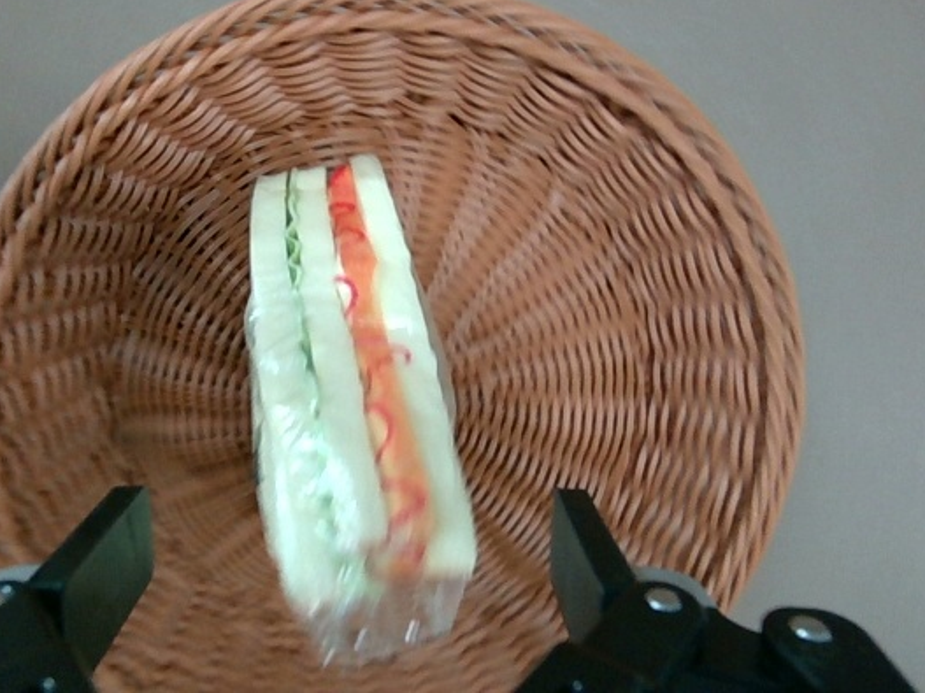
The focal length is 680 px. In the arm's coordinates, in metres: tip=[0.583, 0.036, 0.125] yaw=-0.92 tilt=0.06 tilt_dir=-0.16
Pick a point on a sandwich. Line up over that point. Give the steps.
Sandwich: pixel (353, 413)
Spot straight below the gripper: (356, 493)
Error right in the image ≈ -0.001 m
Error up in the image ≈ 0.015 m
Image right, in the arm's axes = (cos(yaw), sin(yaw)) = (cos(-0.92), sin(-0.92)) = (0.606, -0.796)
Image up, in the arm's axes = (-sin(yaw), cos(yaw)) = (0.796, 0.606)
Move = error right × image right + error up × image up = -0.001 × (0.606, -0.796) + 0.015 × (0.796, 0.606) = (0.011, 0.010) m
Goal = tip + move = (0.583, 0.036) + (0.011, 0.010) = (0.594, 0.046) m
Length of the move = √(0.011² + 0.010²) = 0.015 m
Lined up already (within 0.02 m)? 0.015 < 0.02, so yes
